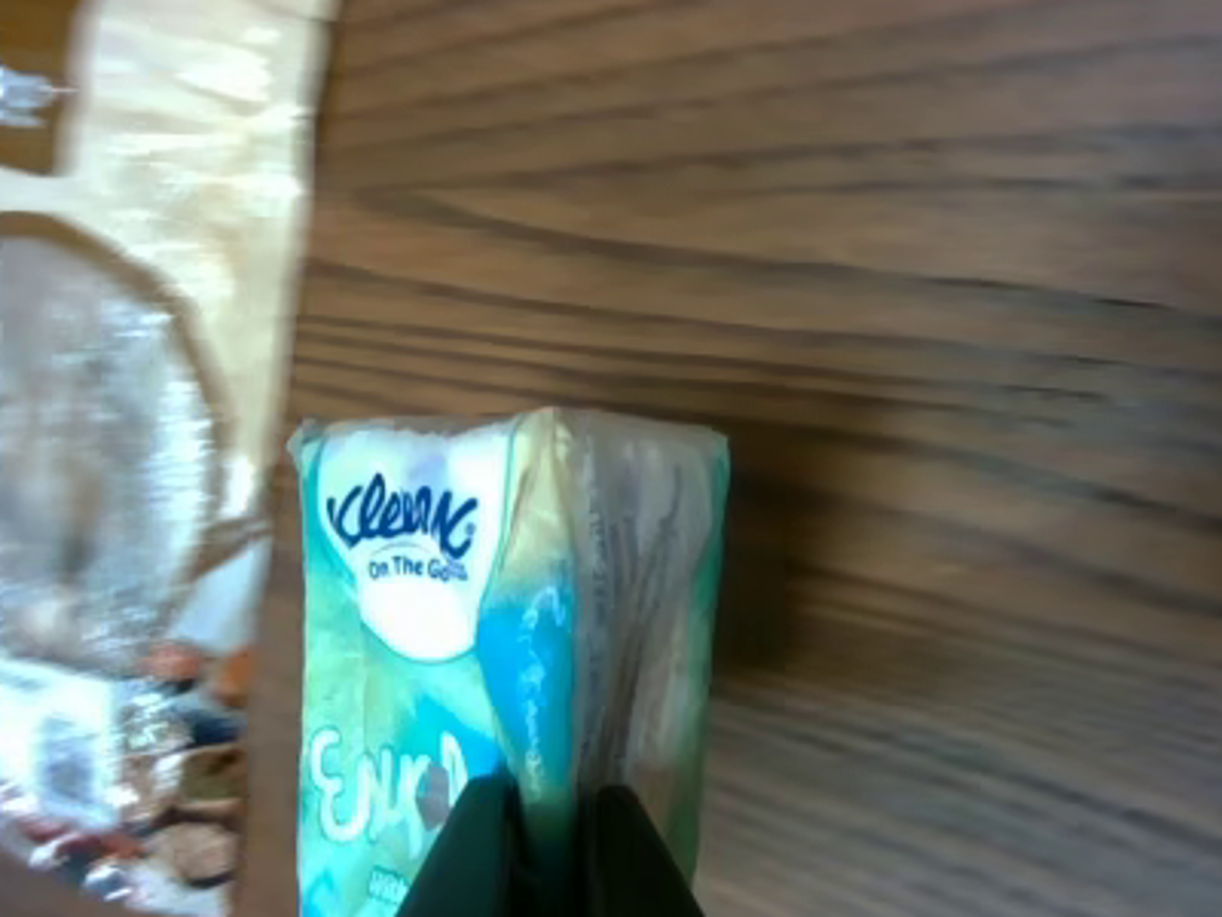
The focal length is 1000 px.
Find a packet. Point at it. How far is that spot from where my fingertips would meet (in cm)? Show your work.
Where the fingertips would meet: at (579, 833), depth ≈ 9.5 cm
Packet: at (511, 536), depth ≈ 9.8 cm
Ahead = object depth − fingertip depth = 9.8 − 9.5 = 0.3 cm
Right of the fingertips ≈ -0.7 cm
Down from the fingertips ≈ -2.8 cm
Distance = √(ahead² + right² + down²) = √(0.3² + (-0.7)² + (-2.8)²) = 2.9 cm
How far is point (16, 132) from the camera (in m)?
0.185
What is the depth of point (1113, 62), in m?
0.111
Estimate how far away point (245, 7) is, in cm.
17.5
